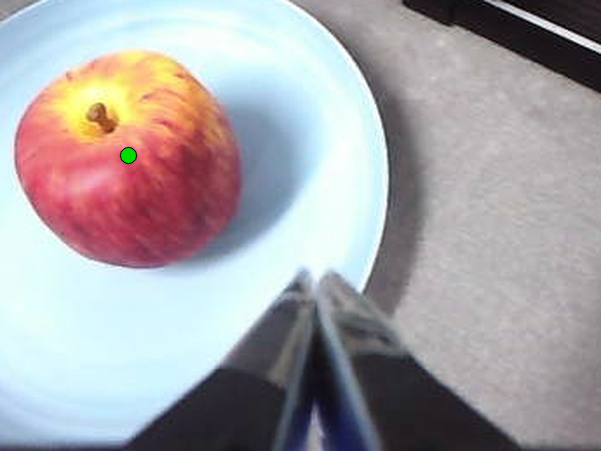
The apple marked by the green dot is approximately 67 mm in width.
